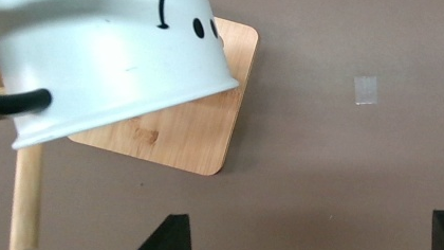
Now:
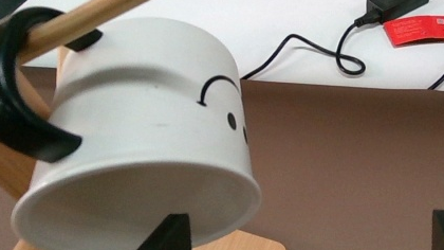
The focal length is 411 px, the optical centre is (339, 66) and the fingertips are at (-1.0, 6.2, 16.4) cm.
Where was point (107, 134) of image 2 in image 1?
[75, 87]
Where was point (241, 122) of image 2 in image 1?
[207, 17]
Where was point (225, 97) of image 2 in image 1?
[186, 1]
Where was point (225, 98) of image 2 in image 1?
[186, 1]
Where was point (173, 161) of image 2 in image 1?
[156, 109]
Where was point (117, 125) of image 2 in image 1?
[83, 76]
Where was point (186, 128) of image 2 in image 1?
[156, 65]
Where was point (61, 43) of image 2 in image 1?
out of view
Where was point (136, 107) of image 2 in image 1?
[95, 51]
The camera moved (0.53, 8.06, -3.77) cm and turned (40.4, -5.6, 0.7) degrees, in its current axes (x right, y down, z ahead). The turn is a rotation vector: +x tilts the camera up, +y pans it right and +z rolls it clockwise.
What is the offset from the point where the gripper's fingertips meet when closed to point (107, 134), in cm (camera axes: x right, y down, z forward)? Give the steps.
Same point in image 1: (75, 87)
Lens distortion: small
With the camera's turn undone = (75, 87) rotated by (-40.4, 5.6, -0.7) degrees = (51, 443)
Disparity in y = 443 - 134 = 309 px
Pixels from centre = 443 - 66 = 377 px
Depth = (focal length * move down - pixels from centre * move ahead) / disparity = (411 * 8.06 - 377 * (-3.77)) / 309 = (3312.66 - (-1421.29)) / 309 = 4733.95 / 309 = 15.3 cm
Right of the camera = (x - centre x) * depth / focal length = (107 - 339) * 15.3 / 411 = -8.6 cm
Down from the camera = (y - centre y) * depth / focal length = (134 - 66) * 15.3 / 411 = 2.5 cm
From the fingertips = (right, down, depth) - fingertips = (-8.6, 2.5, 15.3) - (-1.0, 6.2, 16.4) = (-7.6, -3.7, -1.1) cm
Between the fingers? no
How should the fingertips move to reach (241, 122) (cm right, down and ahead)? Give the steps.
Same point in image 1: (207, 17)
Lens distortion: small
With the camera's turn undone = (207, 17) rotated by (-40.4, 5.6, -0.7) degrees = (233, 338)
Disparity in y = 338 - 122 = 216 px
Pixels from centre = 338 - 66 = 272 px
Depth = (focal length * move down - pixels from centre * move ahead) / disparity = (411 * 8.06 - 272 * (-3.77)) / 216 = (3312.66 - (-1025.44)) / 216 = 4338.1 / 216 = 20.1 cm
Right of the camera = (x - centre x) * depth / focal length = (241 - 339) * 20.1 / 411 = -4.8 cm
Down from the camera = (y - centre y) * depth / focal length = (122 - 66) * 20.1 / 411 = 2.7 cm
From the fingertips = (right, down, depth) - fingertips = (-4.8, 2.7, 20.1) - (-1.0, 6.2, 16.4) = (-3.8, -3.5, 3.7) cm
Between the fingers? no
